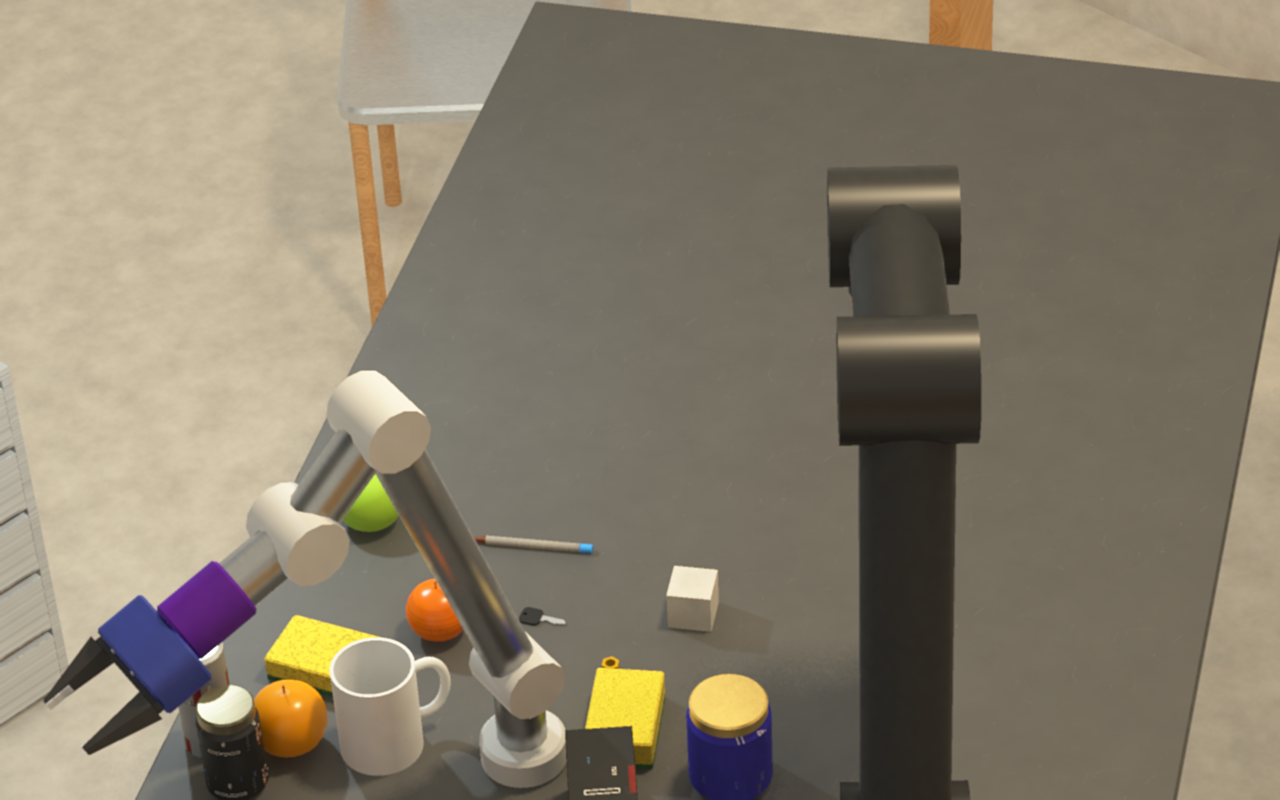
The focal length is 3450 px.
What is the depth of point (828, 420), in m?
3.77
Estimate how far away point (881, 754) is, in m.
3.06
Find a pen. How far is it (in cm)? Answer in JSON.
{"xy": [535, 544], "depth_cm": 362.2}
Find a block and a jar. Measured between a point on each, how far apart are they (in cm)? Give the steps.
Block: at (692, 598), depth ≈ 349.4 cm
Jar: at (729, 738), depth ≈ 327.6 cm
Offset in the image plane ≈ 12.5 cm
Depth offset = 349.4 - 327.6 = 21.8 cm
Distance = √(offset in the image plane² + depth offset²) = √(12.5² + 21.8²) = 25.1 cm
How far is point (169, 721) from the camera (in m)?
4.77
